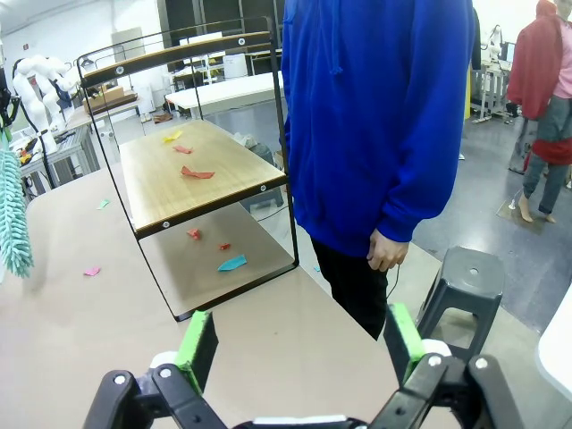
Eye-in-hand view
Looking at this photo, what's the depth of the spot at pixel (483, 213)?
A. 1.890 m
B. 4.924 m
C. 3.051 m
A
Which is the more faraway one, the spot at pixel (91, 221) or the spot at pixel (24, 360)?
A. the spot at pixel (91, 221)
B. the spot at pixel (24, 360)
A
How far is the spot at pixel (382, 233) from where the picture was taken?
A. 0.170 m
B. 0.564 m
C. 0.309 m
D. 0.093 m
B
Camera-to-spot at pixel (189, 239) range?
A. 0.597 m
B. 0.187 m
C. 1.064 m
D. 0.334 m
A
